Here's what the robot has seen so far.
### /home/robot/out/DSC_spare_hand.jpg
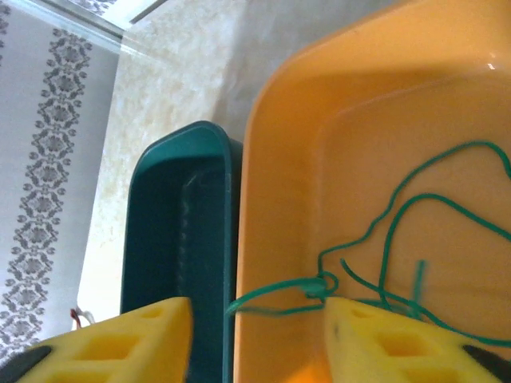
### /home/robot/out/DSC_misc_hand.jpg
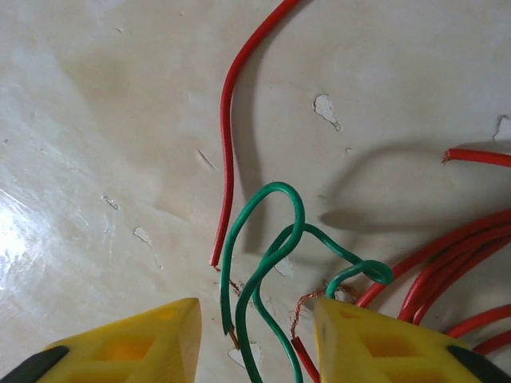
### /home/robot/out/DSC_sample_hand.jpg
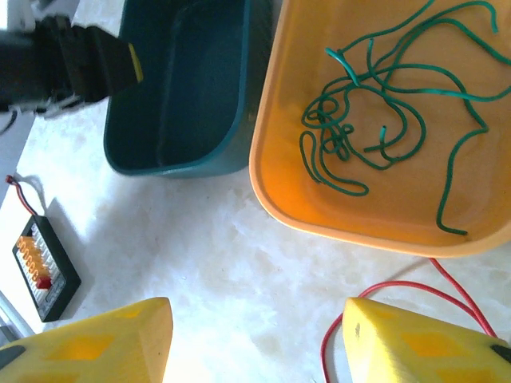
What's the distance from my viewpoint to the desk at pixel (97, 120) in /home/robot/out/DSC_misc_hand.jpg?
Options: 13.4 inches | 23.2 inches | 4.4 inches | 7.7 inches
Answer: 4.4 inches
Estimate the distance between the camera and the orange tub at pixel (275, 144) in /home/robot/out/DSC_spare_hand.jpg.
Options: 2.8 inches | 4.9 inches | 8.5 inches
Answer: 8.5 inches
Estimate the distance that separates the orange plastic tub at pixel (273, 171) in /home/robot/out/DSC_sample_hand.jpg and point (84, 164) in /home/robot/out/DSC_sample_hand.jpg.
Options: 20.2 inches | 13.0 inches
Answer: 13.0 inches
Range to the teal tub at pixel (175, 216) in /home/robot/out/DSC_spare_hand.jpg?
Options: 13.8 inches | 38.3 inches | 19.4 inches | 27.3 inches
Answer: 13.8 inches
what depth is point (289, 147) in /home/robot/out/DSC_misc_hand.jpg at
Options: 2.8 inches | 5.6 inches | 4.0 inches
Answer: 4.0 inches
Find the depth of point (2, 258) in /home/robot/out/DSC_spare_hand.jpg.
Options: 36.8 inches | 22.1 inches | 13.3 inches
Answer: 22.1 inches
